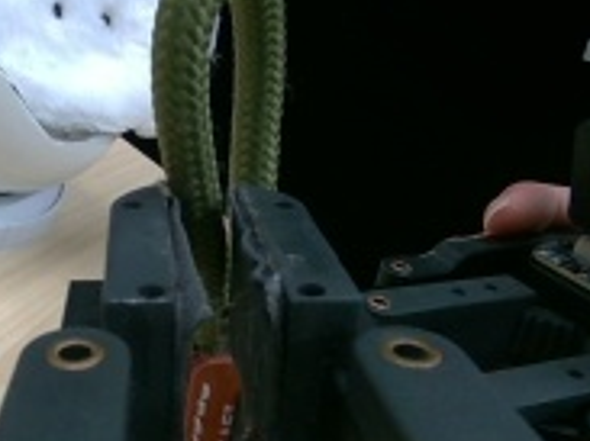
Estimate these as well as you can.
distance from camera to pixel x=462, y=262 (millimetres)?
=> 193
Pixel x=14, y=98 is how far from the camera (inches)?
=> 10.4
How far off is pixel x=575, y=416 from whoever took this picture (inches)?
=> 5.2
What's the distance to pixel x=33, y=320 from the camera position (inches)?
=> 11.6
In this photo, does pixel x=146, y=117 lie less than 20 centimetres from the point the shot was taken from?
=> No
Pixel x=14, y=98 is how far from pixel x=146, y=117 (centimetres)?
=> 7.0
